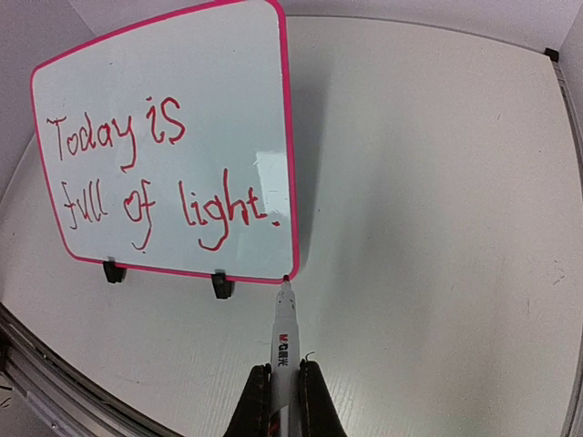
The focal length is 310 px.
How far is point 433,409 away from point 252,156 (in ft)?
1.047

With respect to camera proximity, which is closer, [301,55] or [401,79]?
[401,79]

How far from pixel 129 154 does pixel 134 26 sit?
0.138 m

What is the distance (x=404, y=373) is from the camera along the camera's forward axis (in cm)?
28.5

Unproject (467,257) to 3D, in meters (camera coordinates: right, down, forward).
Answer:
(0.207, 0.044, 0.314)

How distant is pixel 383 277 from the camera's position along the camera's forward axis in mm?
329

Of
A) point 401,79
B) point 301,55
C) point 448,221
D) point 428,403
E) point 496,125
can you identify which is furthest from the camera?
point 301,55

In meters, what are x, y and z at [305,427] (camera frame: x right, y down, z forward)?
(0.005, 0.049, 0.062)

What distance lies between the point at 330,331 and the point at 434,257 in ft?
0.466

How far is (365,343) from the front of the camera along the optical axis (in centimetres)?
30.7

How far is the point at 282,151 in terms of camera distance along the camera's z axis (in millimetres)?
276

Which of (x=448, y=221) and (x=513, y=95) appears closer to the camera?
(x=448, y=221)

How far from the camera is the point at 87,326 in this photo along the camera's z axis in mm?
378

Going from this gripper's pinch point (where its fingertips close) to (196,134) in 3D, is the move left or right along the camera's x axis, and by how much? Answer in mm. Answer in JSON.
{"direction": "left", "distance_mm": 85}

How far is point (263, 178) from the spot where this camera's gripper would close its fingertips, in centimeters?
21.6

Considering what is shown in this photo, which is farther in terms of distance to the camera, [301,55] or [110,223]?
[301,55]

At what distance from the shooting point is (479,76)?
0.398 meters

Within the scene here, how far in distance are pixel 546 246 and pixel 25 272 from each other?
83.0cm

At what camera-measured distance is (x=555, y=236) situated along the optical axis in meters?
0.293

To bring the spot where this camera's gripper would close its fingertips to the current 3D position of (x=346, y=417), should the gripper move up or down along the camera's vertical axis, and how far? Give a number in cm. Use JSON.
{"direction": "down", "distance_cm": 15.7}

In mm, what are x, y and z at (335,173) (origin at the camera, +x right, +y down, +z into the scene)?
(62, -56, 385)

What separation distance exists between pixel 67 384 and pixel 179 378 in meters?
0.206

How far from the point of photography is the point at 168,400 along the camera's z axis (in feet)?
1.053

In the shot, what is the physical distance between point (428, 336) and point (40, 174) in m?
0.755

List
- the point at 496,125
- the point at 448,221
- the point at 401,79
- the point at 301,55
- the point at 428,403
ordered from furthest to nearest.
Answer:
the point at 301,55, the point at 401,79, the point at 496,125, the point at 448,221, the point at 428,403

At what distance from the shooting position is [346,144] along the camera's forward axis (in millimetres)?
398

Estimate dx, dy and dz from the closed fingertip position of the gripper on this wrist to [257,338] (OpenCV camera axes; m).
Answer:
(-0.031, 0.081, 0.238)
